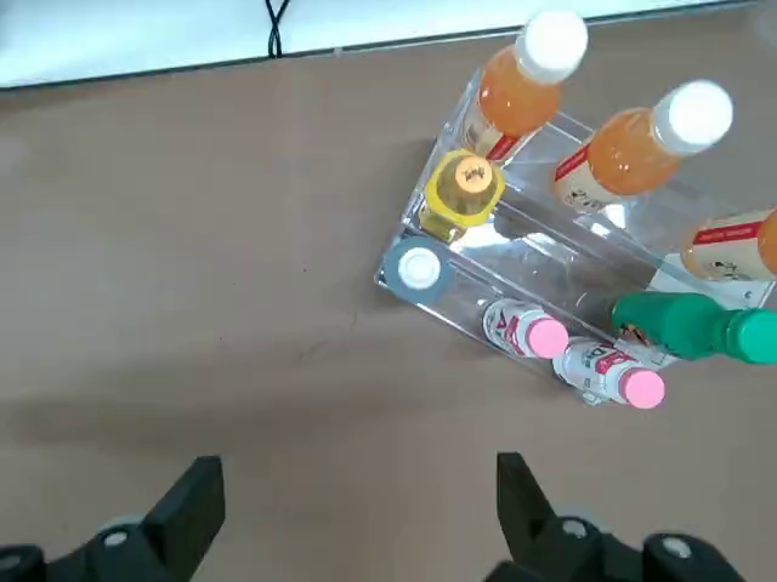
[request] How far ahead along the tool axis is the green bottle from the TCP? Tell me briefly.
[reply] Still 276 millimetres.
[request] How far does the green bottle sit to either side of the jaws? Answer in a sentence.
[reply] I'd say 280 millimetres right.
